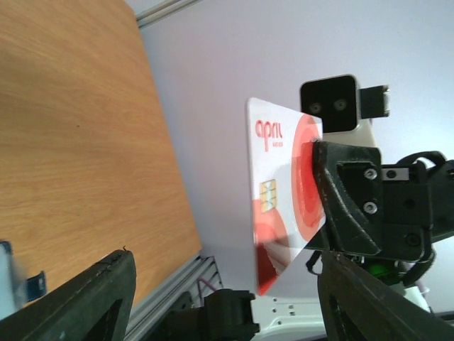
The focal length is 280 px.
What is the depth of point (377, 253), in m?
0.16
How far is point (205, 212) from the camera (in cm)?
77.2
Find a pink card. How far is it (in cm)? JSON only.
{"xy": [289, 214], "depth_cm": 9.3}
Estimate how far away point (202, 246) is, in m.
0.78
